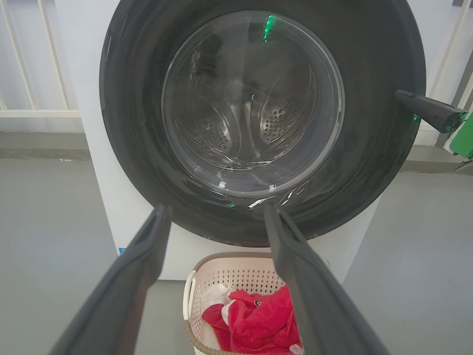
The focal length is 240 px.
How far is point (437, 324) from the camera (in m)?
0.586
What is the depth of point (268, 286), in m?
0.626
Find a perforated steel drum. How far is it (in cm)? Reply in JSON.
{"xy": [247, 121], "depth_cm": 47.6}
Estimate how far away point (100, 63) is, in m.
0.373
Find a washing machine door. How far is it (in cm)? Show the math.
Pixel: (138, 96)
Edge pixels: (103, 122), (418, 122)
Size in the image = 418 - 103 = 315 px
Physical size ~ 49.5 cm
Distance = focal length * physical size / size in the image = 240 * 49.5 / 315 = 37.7 cm
